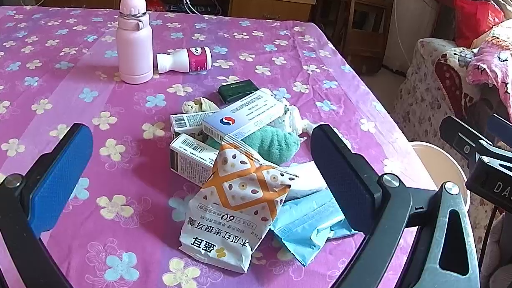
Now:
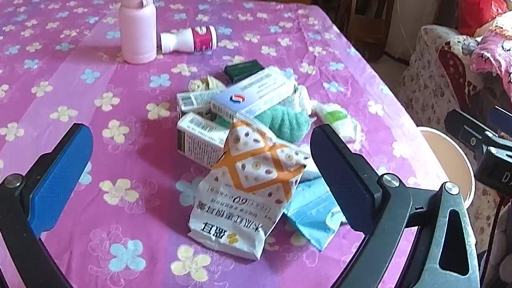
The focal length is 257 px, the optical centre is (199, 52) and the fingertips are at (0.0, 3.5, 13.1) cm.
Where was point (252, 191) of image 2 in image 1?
[239, 209]
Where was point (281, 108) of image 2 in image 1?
[271, 129]
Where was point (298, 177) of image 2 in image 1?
[283, 196]
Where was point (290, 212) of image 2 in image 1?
[276, 229]
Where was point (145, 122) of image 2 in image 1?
[141, 142]
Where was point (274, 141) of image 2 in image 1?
[261, 162]
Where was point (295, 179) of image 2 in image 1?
[280, 199]
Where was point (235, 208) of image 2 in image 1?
[223, 225]
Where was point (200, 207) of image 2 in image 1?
[190, 223]
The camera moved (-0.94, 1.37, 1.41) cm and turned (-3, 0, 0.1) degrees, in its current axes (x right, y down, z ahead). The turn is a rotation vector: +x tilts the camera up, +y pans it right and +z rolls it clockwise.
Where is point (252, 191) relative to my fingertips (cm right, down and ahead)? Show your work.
In image 1: (239, 209)
Lens distortion: noticeable, but triangulation still works here
With the camera's turn undone = (239, 209) rotated by (3, 0, -0.1) degrees = (238, 191)
Shift in x = 238 - 252 = -14 px
Pixels from centre = 238 - 199 = 39 px
Depth = (focal length × move right - pixels from centre × move ahead) / shift = (257 × (-0.94) - 39 × 1.41) / (-14) = (-241.58 - 54.99) / (-14) = -296.57 / (-14) = 21.2 cm
Right of the camera ≈ 5.0 cm
Down from the camera ≈ 13.0 cm
From the fingertips = (right, down, depth) - fingertips = (5.0, 13.0, 21.2) - (0.0, 3.5, 13.1) = (5.0, 9.5, 8.1) cm
Between the fingers? no
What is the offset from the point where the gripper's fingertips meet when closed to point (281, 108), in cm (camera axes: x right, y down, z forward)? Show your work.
In image 1: (271, 129)
Lens distortion: small
With the camera's turn undone = (271, 129) rotated by (3, 0, -0.1) degrees = (270, 114)
Shift in x = 270 - 281 = -11 px
Pixels from centre = 270 - 199 = 71 px
Depth = (focal length × move right - pixels from centre × move ahead) / shift = (257 × (-0.94) - 71 × 1.41) / (-11) = (-241.58 - 100.11) / (-11) = -341.69 / (-11) = 31.1 cm
Right of the camera ≈ 10.5 cm
Down from the camera ≈ 7.2 cm
From the fingertips = (right, down, depth) - fingertips = (10.5, 7.2, 31.1) - (0.0, 3.5, 13.1) = (10.5, 3.7, 18.0) cm
Between the fingers? no
